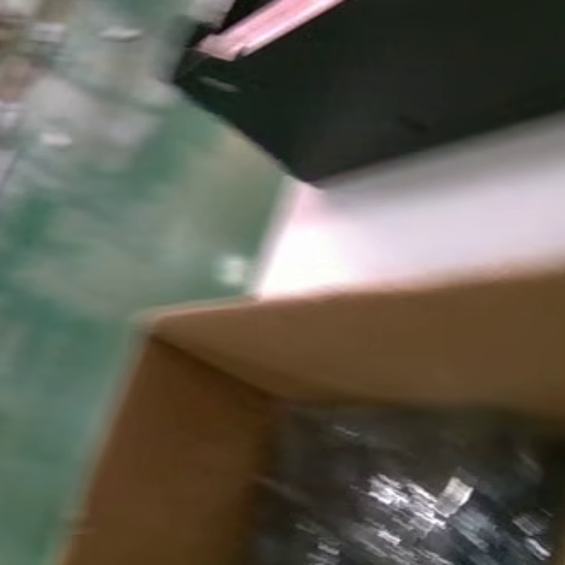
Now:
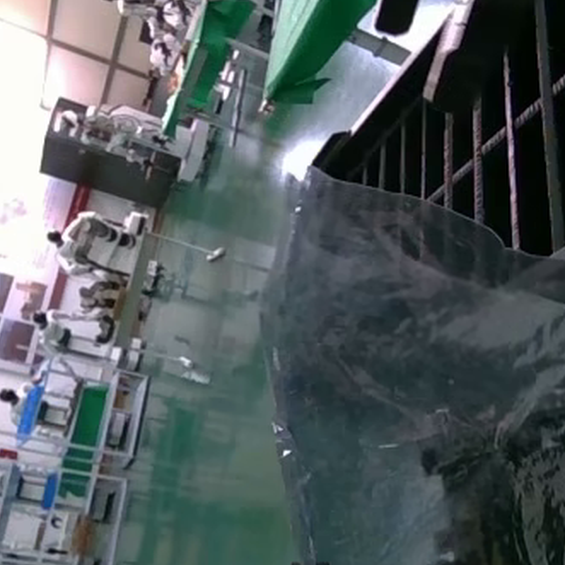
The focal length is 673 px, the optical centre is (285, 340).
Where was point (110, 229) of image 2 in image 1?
out of view
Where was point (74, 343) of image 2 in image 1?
out of view
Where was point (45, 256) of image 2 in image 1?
out of view
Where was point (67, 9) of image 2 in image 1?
out of view
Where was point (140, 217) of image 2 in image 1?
out of view
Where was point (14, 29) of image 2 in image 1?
out of view
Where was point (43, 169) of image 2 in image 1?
out of view
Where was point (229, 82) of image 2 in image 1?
out of view
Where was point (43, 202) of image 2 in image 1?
out of view
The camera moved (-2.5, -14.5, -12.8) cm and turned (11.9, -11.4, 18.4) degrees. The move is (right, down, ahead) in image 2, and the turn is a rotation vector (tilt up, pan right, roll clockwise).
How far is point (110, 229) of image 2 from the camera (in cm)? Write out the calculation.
In image 1: out of view, so can't triangulate
Depth: about 489.4 cm
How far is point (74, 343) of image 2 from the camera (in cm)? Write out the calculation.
In image 1: out of view, so can't triangulate
Depth: about 714.0 cm
